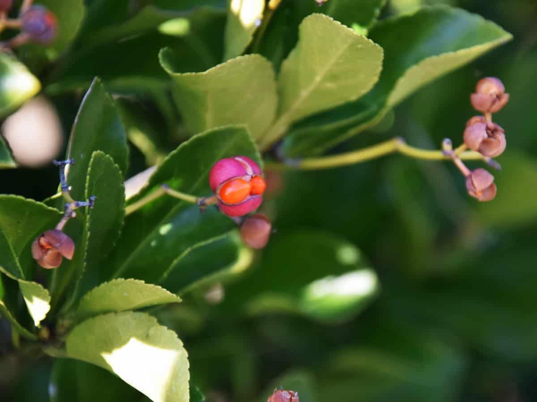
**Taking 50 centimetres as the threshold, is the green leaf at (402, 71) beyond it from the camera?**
no

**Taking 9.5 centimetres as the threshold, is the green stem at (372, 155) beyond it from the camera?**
yes

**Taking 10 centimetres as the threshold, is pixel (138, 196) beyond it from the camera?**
yes

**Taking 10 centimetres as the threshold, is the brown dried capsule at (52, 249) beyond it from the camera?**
yes

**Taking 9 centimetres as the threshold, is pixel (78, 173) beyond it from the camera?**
yes

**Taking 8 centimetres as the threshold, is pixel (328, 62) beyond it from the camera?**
yes

